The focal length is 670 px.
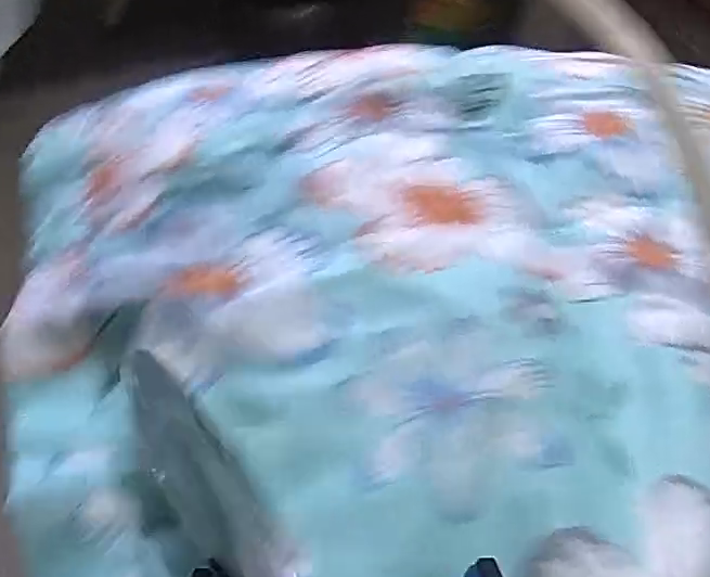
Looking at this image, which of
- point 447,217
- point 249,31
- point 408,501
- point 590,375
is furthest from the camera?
point 249,31

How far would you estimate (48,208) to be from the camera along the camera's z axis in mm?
211

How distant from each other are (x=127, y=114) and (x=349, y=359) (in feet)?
0.491

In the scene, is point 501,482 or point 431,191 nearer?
point 501,482

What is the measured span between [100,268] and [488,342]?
11.0cm

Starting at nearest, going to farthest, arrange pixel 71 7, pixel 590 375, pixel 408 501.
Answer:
1. pixel 408 501
2. pixel 590 375
3. pixel 71 7

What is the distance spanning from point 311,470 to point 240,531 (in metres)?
0.024

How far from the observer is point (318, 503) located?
134mm

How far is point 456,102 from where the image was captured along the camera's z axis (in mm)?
247

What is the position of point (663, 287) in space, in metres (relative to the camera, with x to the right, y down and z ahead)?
(0.090, -0.003, 0.182)

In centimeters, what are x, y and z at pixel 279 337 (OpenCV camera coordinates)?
(-1.9, 1.2, 16.4)

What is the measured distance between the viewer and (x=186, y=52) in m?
1.321

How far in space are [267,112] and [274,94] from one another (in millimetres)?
15

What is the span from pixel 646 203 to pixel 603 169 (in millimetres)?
19

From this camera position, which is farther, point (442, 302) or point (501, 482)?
point (442, 302)

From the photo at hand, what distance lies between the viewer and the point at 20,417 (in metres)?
0.155

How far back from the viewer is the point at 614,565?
0.406 feet

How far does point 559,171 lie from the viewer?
218mm

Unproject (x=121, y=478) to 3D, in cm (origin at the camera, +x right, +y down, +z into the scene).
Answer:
(-5.4, 4.3, 14.3)

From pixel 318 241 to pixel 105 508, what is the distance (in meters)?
0.091

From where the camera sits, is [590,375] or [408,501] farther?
[590,375]

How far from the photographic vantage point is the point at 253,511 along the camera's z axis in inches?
5.07

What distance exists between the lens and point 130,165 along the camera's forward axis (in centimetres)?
21.9
